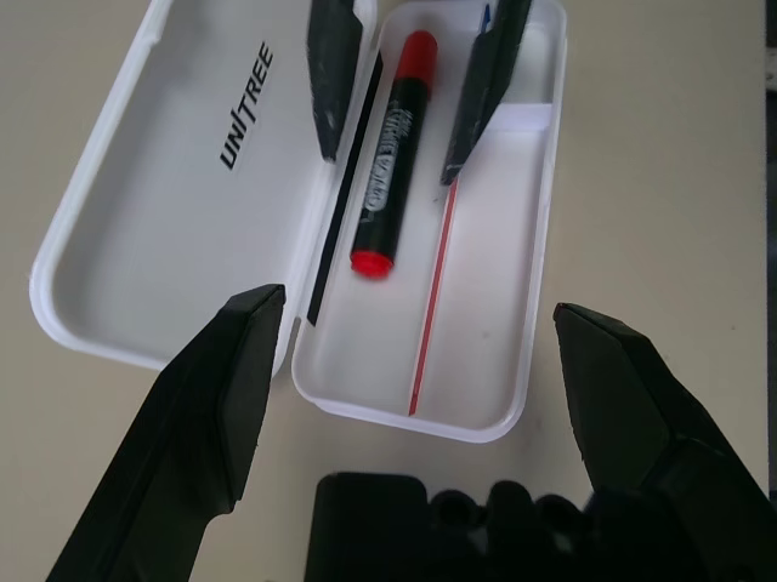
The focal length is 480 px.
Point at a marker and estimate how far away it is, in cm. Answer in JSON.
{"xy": [376, 241], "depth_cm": 19.2}
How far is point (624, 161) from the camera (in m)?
0.192
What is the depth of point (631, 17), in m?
0.214
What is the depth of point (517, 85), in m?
0.213
